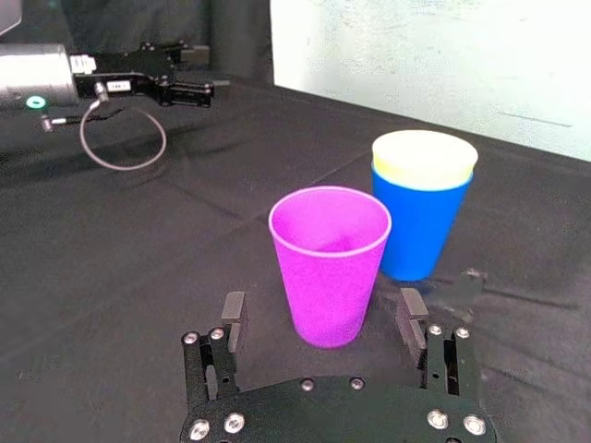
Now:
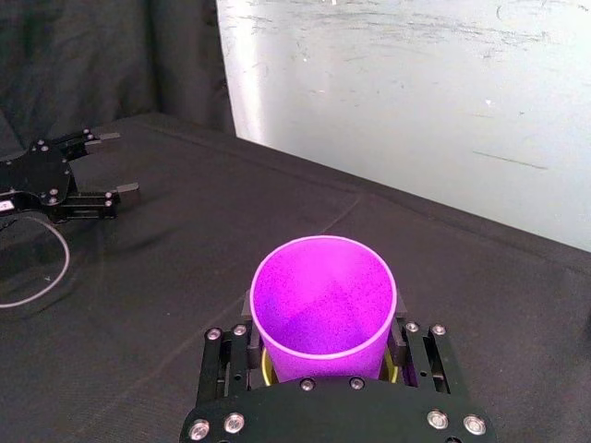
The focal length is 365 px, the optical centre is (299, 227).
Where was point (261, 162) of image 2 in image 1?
[313, 104]
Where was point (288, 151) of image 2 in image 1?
hidden
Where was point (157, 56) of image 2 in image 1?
[212, 17]
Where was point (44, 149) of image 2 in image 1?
[151, 49]
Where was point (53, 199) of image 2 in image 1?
[164, 82]
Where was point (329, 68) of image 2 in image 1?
[369, 37]
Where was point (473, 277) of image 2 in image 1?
[509, 177]
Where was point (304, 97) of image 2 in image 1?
[342, 65]
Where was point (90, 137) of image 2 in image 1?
[185, 46]
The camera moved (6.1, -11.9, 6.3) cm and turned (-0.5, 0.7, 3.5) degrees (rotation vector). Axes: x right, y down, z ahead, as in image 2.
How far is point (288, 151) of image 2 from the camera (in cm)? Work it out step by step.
In image 1: hidden, so can't triangulate
Depth by eye ≈ 97.6 cm
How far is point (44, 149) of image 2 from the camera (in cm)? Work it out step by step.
In image 1: (151, 49)
Lens distortion: small
Without the rotation = (151, 49) rotated by (0.5, -0.7, -3.5) degrees = (134, 54)
Shift in y = 54 - 149 = -95 px
Pixels from centre = 54 - 227 = -173 px
Depth = (focal length · move down - pixels from centre · move ahead) / shift = (365 · (-11.9) - (-173) · 6.3) / (-95) = (-4343.5 - (-1089.9)) / (-95) = -3253.6 / (-95) = 34.2 cm
